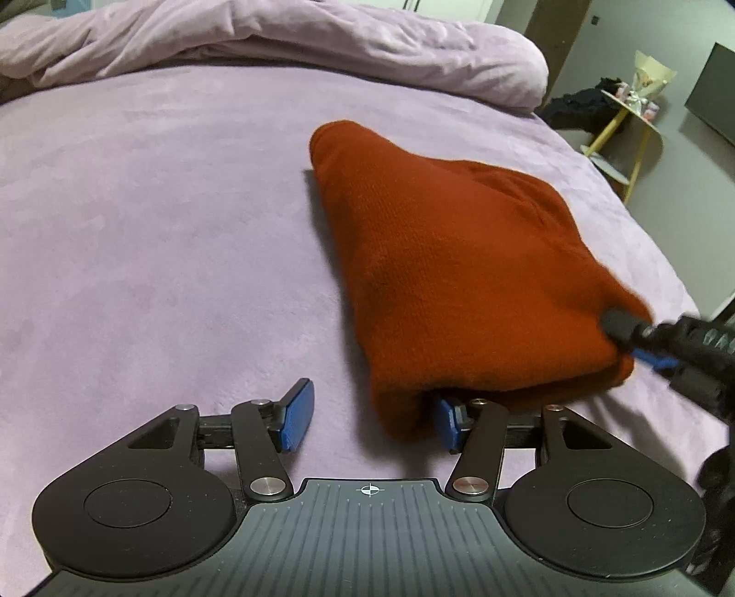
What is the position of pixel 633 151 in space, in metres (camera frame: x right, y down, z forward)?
(1.637, -0.942, 1.487)

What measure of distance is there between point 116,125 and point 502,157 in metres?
0.53

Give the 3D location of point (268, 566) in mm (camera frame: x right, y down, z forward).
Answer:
(-16, 41, 41)

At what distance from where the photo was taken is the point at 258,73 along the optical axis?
1.597 feet

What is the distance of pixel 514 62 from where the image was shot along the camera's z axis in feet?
1.92

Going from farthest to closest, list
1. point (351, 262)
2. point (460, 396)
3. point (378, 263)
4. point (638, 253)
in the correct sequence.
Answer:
point (638, 253), point (351, 262), point (378, 263), point (460, 396)

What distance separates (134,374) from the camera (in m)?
0.14

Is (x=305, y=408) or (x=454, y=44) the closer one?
(x=305, y=408)

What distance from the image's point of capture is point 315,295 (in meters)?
0.20

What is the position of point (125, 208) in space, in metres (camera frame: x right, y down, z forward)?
(-0.195, -0.077, 0.219)

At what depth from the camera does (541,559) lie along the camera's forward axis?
39 mm

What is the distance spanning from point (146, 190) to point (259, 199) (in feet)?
0.34

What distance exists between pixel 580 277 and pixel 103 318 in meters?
0.27

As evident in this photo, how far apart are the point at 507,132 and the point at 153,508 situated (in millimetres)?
657

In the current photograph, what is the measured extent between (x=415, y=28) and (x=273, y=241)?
69.4cm

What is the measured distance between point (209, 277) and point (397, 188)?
0.12 metres

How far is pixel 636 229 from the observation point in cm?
42.0

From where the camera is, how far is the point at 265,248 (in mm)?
220

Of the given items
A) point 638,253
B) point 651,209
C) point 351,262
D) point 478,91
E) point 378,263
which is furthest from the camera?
point 651,209

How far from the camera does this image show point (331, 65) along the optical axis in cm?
56.5

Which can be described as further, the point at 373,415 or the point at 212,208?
the point at 212,208

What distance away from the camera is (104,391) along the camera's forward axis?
5.28 inches

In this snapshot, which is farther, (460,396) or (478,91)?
(478,91)
